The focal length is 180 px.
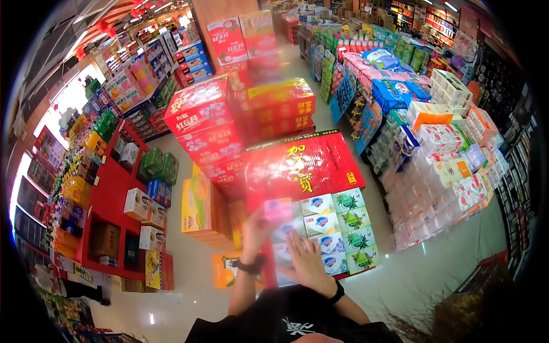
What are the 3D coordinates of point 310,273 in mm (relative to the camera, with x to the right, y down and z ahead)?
(90, 250, 375)

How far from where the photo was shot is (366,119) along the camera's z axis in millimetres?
1472

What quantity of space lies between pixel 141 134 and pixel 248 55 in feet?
7.60

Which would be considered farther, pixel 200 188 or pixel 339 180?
pixel 200 188

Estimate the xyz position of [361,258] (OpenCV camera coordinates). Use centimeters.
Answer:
(25.0, 24.8, 41.4)

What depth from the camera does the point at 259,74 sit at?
1.42 m

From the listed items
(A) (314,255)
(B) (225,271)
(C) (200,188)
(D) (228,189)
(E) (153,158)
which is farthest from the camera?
(E) (153,158)

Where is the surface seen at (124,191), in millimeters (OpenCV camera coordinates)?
(-1546, 199, 1309)

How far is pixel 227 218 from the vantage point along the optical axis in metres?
1.14

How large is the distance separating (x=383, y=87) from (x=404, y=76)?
436 mm

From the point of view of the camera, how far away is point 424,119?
0.77 meters

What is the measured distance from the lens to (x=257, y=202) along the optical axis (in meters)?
0.59

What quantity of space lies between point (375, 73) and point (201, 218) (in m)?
1.75

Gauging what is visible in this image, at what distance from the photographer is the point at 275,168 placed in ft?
2.04

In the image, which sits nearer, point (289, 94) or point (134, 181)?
point (289, 94)

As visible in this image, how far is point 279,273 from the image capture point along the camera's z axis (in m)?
0.42

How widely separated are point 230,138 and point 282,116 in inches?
11.71

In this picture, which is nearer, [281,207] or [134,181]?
[281,207]

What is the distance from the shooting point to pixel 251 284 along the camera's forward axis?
0.42m

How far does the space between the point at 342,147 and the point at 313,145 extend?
11.2 cm

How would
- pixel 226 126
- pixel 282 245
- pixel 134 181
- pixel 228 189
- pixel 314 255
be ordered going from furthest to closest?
pixel 134 181
pixel 228 189
pixel 226 126
pixel 282 245
pixel 314 255

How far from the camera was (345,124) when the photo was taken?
1808 mm

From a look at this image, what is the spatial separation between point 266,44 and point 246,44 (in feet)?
0.55
